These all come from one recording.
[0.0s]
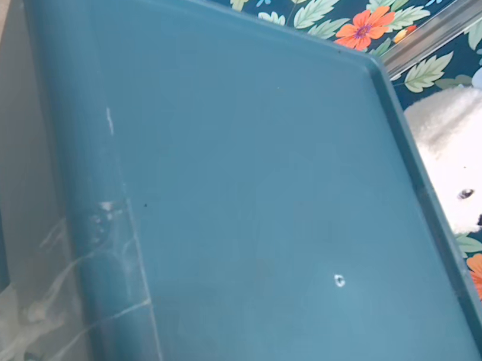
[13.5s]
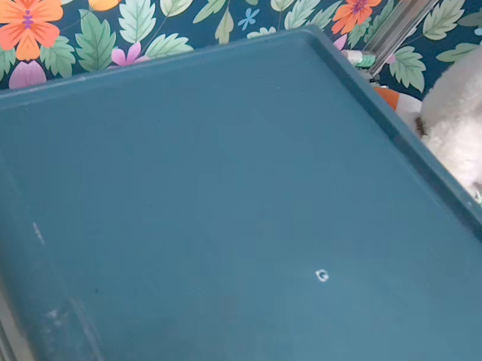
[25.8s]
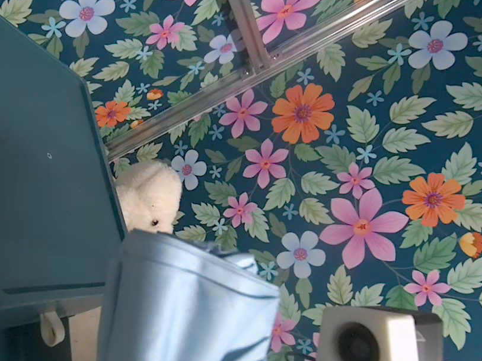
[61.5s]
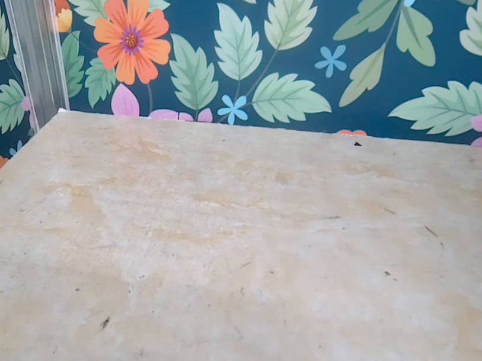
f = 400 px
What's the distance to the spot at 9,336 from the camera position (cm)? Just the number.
21.1
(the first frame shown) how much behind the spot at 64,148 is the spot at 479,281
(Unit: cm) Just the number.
61.1
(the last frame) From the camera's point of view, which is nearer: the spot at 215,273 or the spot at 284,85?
spot at 215,273
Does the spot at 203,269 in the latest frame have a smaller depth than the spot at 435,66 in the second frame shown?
Yes.
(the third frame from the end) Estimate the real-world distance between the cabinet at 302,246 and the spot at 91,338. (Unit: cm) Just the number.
8.1
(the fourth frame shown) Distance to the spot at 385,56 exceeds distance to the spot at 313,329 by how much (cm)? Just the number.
19.9
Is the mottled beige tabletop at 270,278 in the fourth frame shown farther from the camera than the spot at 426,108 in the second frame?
No.
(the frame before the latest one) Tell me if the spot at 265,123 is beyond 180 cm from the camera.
No.
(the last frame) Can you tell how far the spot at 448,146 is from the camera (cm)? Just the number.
44.8
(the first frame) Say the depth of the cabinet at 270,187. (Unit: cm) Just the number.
14.0
